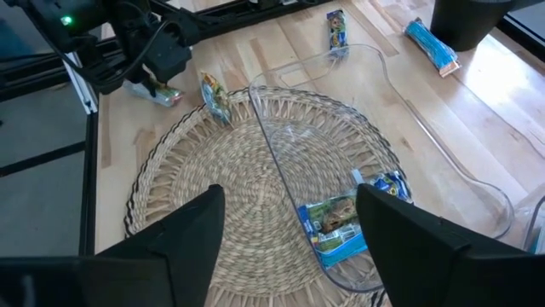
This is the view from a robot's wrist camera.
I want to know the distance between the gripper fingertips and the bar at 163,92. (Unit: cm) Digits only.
42.3
